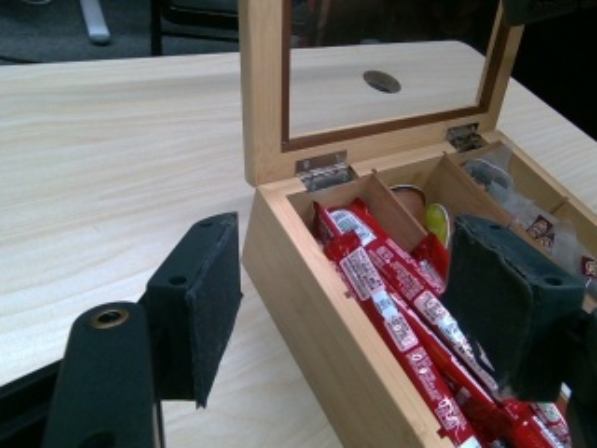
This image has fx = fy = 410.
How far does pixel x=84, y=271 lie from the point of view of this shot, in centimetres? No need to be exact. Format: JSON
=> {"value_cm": 25}
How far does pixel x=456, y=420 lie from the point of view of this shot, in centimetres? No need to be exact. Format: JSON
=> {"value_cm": 17}
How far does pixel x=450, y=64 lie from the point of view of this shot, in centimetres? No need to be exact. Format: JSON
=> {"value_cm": 29}
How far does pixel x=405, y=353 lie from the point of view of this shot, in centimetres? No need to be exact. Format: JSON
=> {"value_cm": 19}
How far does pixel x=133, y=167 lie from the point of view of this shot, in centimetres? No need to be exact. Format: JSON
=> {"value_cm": 32}
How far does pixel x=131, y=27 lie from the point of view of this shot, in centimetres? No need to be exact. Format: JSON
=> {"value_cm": 162}
